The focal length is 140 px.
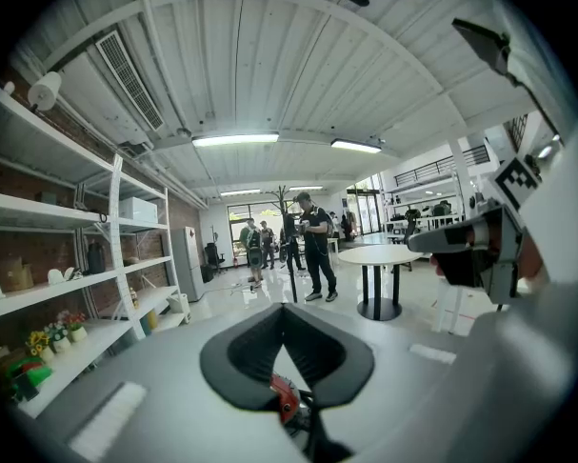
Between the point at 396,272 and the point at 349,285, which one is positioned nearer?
the point at 396,272

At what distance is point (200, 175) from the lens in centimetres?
321.4

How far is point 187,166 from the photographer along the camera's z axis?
103.13 inches

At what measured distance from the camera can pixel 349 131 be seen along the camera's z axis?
2352 millimetres

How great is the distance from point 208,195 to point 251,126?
349.1 cm

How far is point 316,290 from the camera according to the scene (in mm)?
2106

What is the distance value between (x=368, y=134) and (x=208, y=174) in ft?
12.389

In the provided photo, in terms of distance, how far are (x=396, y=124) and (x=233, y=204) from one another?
500.0 cm

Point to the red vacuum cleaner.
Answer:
(286,397)

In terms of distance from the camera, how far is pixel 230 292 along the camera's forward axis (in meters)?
2.731

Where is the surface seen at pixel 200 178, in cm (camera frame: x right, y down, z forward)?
(-234.0, -143.5, 336.4)

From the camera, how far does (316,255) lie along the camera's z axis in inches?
79.80

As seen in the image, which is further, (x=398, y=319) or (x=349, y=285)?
(x=349, y=285)

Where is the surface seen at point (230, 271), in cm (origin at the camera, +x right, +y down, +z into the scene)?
(-205.7, 139.7, 476.9)

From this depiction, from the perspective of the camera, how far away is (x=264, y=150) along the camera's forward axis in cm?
273.5

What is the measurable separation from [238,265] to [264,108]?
4788 millimetres

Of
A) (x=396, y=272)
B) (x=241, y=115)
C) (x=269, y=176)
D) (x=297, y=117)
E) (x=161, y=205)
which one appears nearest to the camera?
(x=396, y=272)

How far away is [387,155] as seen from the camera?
303.4 cm
